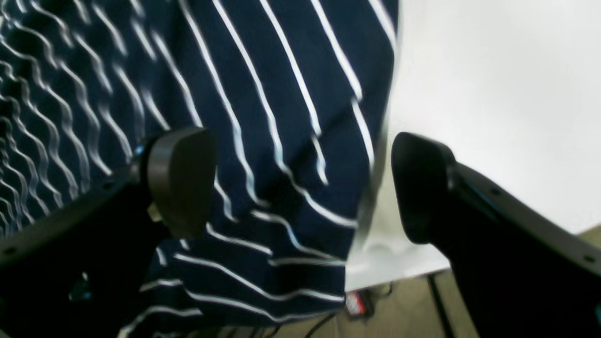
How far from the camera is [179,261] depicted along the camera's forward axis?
0.684ft

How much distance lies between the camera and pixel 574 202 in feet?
0.414

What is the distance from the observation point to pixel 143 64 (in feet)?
0.654

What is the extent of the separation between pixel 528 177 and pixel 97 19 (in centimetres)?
32.2

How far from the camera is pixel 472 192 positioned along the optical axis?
0.207ft

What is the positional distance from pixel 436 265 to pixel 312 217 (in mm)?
78

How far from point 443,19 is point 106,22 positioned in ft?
0.811

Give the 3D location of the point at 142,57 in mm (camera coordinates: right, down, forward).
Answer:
(-123, -87, 199)

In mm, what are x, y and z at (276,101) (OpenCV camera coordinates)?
(-16, -44, 166)

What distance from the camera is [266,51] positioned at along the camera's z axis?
0.165m

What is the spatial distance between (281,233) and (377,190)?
70 mm

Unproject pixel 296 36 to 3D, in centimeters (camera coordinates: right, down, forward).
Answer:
(-0.3, -8.1, 15.6)

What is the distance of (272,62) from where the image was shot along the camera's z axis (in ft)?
0.539

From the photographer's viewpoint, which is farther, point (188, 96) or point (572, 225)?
point (188, 96)

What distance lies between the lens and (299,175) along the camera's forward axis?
0.167 meters

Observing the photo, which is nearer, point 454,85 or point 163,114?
point 454,85

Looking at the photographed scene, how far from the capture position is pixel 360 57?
145mm

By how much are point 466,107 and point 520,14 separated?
0.049 meters

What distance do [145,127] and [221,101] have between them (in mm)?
76

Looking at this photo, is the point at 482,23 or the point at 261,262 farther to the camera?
the point at 261,262

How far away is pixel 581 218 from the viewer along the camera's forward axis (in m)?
0.126
